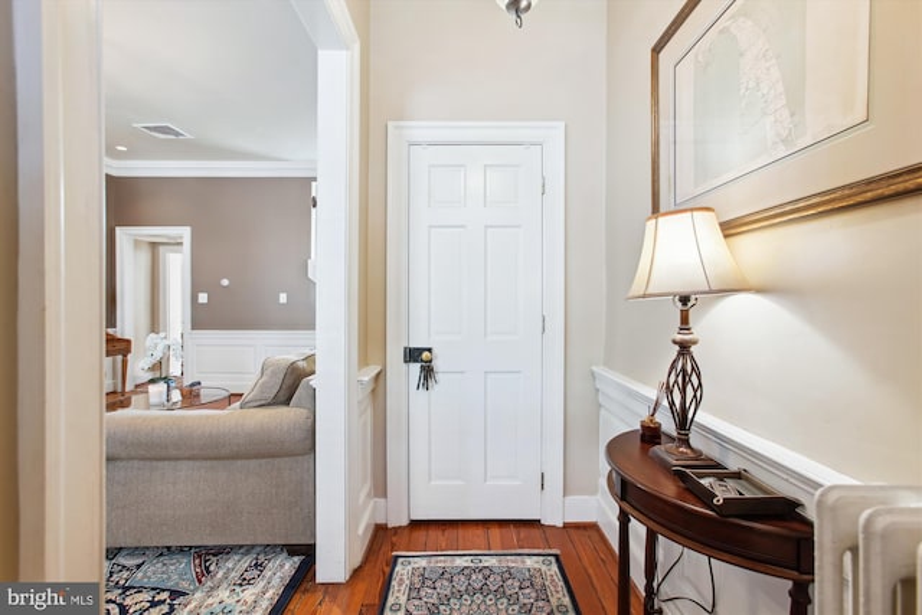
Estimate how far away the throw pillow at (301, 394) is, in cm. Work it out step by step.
Edges: (311, 375), (311, 412)
True size ≈ 17.1 cm
Size in pixels = 412 - 375 = 37 px
Focal length ≈ 400 px
Depth = focal length × true size / size in pixels = 400 × 17.1 / 37 = 184.9 cm
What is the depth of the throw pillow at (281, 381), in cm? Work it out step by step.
Edges: (239, 407), (314, 354)
True size ≈ 44.5 cm
Size in pixels = √((314 - 239)² + (407 - 354)²) = 92 px
Depth = focal length × true size / size in pixels = 400 × 44.5 / 92 = 193.5 cm
